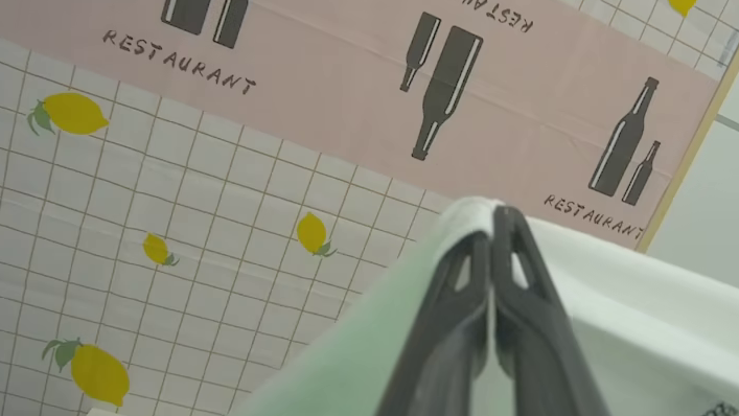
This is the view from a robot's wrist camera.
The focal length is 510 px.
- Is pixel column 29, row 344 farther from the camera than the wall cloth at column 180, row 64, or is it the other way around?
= pixel column 29, row 344
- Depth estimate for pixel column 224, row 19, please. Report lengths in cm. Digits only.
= 62.5
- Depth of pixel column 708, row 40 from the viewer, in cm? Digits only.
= 62.5
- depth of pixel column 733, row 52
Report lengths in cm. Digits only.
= 62.9
